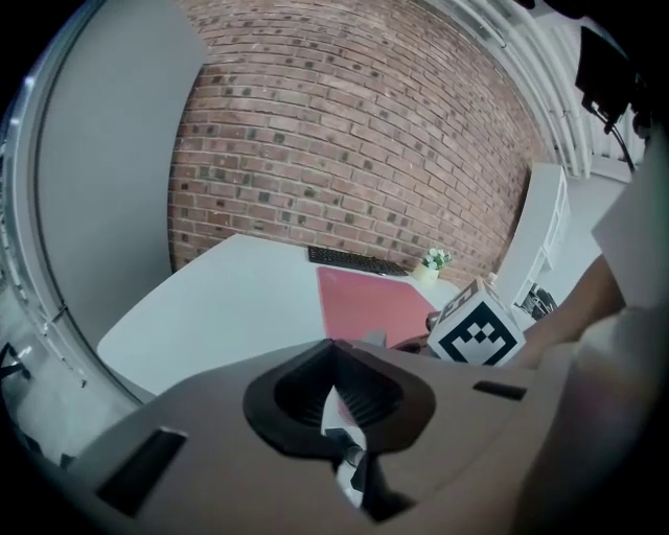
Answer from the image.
Let me know how far beyond the spot at column 290, row 340 the brick wall at column 345, row 137 sits along the viewing direction.
1: 27.6 centimetres
2: 14.0 centimetres
=> 1
how far the spot at column 358, row 297 from the brick wall at column 345, row 137
1: 39.4 centimetres
2: 59.2 centimetres
3: 88.8 centimetres
=> 2
How far is the spot at column 340, row 222 from where the picture was taken?
1: 158.0 centimetres
2: 42.4 centimetres
3: 65.7 centimetres
4: 101.9 centimetres
=> 3
